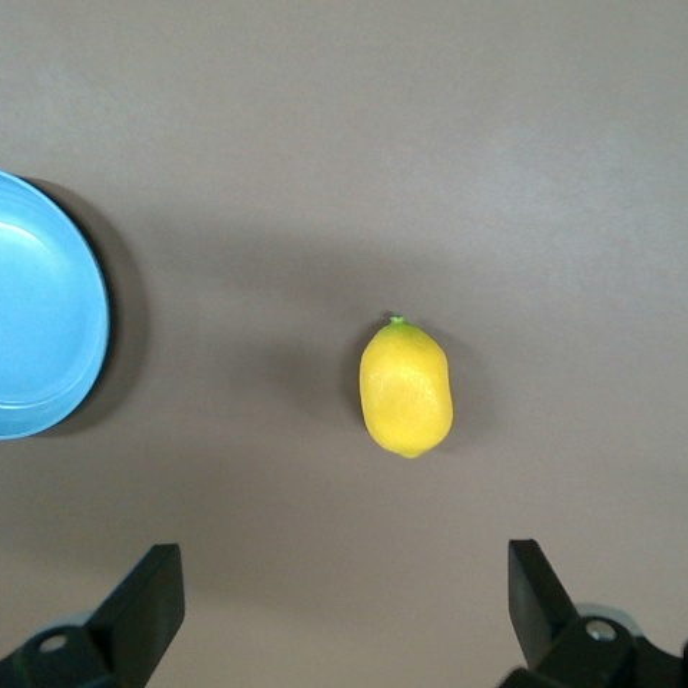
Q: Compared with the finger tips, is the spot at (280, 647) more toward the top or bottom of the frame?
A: The spot at (280, 647) is closer to the bottom edge than the finger tips.
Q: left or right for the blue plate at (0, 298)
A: Confirmed: left.
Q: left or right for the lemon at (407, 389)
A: Confirmed: right.
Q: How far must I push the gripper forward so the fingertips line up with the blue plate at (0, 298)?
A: Around 25.2cm to go.
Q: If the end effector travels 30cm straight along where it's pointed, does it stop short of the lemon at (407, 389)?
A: No
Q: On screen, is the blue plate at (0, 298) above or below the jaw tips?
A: The blue plate at (0, 298) appears above the jaw tips in the picture.
